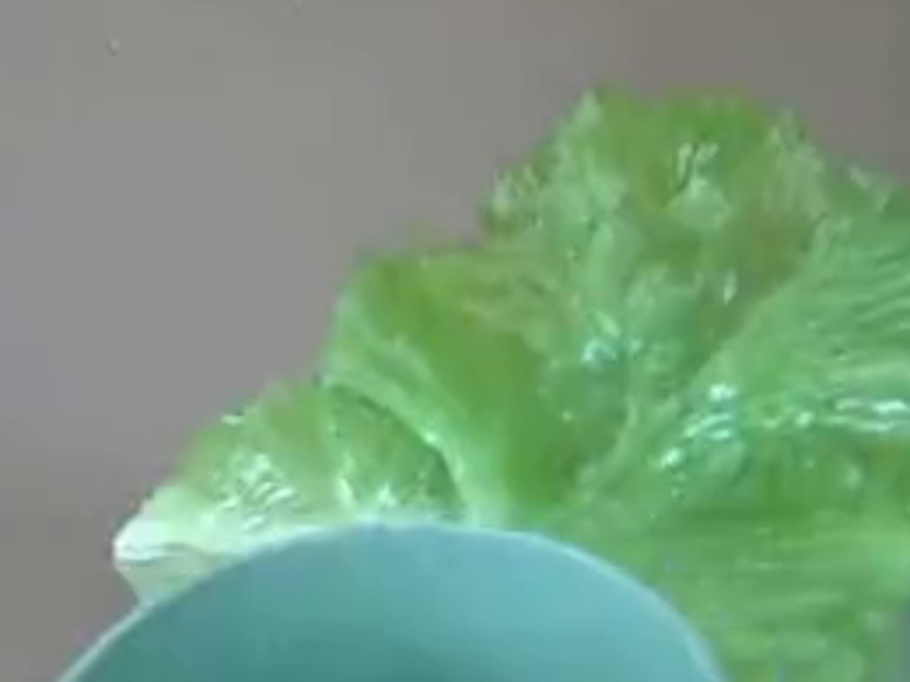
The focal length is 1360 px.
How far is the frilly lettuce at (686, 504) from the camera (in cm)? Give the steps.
Actual size ≈ 10.4 cm
Endpoints: (351, 278), (879, 634)
Size in pixels = sqrt((879 - 351)^2 + (634 - 278)^2) = 637 px
Depth = focal length * actual size / size in pixels = 1360 * 10.4 / 637 = 22.2 cm
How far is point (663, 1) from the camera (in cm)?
31.3
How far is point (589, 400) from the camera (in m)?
0.234
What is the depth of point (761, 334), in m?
0.208
